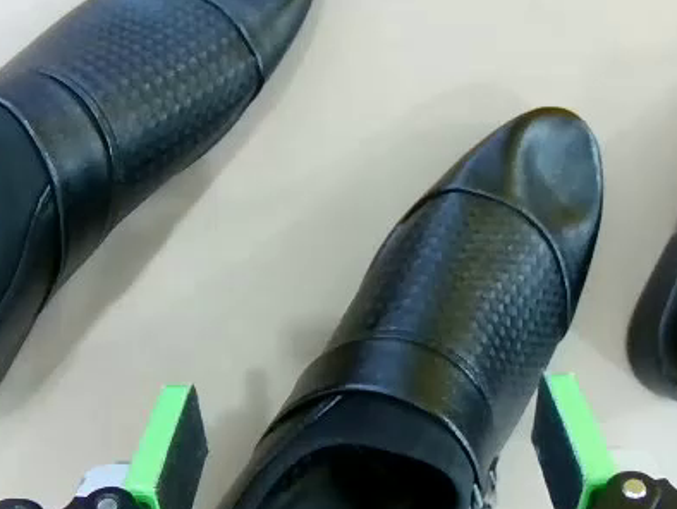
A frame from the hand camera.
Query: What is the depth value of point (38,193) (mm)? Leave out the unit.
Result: 165
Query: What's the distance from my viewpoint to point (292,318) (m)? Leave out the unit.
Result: 0.26
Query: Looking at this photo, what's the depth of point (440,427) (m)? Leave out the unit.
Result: 0.17
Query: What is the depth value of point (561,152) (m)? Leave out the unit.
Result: 0.25
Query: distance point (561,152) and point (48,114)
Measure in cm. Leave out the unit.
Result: 20
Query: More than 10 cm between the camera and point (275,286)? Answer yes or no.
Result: yes
